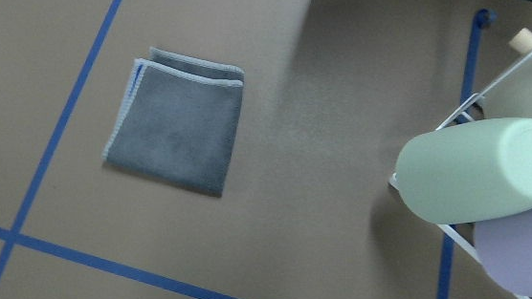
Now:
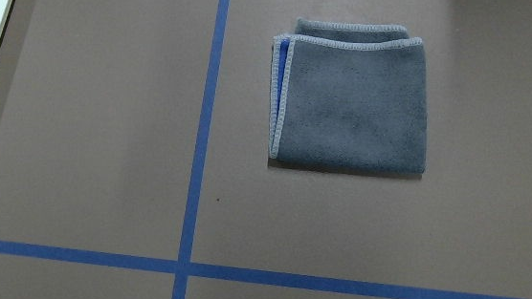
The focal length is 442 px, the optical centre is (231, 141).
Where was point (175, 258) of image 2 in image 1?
[9, 228]
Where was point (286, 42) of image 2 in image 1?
[141, 66]
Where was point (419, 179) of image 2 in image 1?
[219, 197]
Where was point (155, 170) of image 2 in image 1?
[12, 154]
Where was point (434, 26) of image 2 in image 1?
[273, 72]
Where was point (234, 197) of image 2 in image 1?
[68, 187]
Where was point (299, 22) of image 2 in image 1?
[154, 51]
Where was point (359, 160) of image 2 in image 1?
[171, 174]
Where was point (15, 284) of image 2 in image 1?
out of view
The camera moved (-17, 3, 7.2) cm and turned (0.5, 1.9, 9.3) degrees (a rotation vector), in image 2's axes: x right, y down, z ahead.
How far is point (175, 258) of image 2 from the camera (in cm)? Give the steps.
In image 1: (9, 228)
Lens distortion: small
Without the rotation = (9, 228) rotated by (-0.5, -1.9, -9.3) degrees = (8, 270)
Shift in x = 8 − 175 = -167 px
Pixels from centre = 8 − 231 = -223 px
Depth = (focal length × move right − pixels from centre × move ahead) / shift = (442 × (-17) − (-223) × 7.2) / (-167) = (-7514 − (-1605.6)) / (-167) = -5908.4 / (-167) = 35.4 cm
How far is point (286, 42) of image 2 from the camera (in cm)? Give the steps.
In image 1: (141, 66)
Lens distortion: small
Without the rotation = (141, 66) rotated by (-0.5, -1.9, -9.3) degrees = (115, 86)
Shift in x = 115 − 286 = -171 px
Pixels from centre = 115 − 231 = -116 px
Depth = (focal length × move right − pixels from centre × move ahead) / shift = (442 × (-17) − (-116) × 7.2) / (-171) = (-7514 − (-835.2)) / (-171) = -6678.8 / (-171) = 39.1 cm
